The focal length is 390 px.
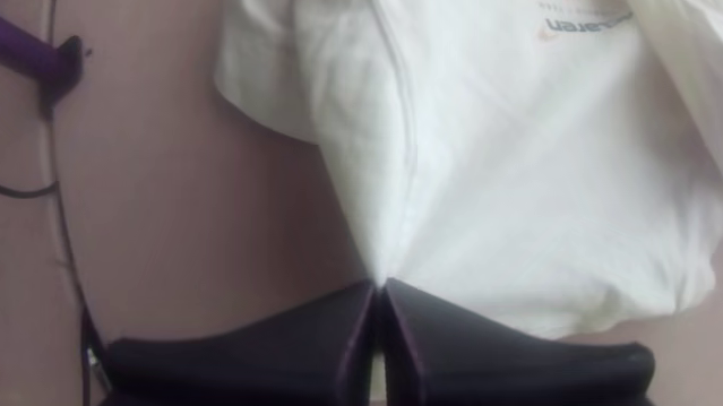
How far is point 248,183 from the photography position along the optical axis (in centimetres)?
19.1

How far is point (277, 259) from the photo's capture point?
186mm

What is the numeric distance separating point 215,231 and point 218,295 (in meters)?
0.03

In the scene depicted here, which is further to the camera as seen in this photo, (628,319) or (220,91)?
(220,91)

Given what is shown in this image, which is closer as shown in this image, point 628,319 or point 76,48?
point 628,319

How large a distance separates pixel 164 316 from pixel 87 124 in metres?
0.14

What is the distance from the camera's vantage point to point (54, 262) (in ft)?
0.67

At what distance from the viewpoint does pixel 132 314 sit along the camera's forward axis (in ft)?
0.64

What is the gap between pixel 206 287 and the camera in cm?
18.9

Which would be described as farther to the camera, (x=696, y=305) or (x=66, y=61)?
(x=66, y=61)

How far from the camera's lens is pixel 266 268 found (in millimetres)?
186

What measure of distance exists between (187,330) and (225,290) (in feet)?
0.12

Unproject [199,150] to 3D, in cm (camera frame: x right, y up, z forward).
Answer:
(-8.8, 2.7, 19.6)

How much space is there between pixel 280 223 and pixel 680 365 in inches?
9.55

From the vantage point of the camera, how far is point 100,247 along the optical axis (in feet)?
0.66

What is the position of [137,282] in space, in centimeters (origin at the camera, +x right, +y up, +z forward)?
(-13.0, -4.7, 19.5)

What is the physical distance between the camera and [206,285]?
0.621 ft

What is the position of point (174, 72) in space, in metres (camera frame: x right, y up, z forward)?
(-0.112, 0.076, 0.203)

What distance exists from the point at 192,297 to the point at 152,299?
0.03 meters

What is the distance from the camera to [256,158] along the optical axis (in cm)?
19.2
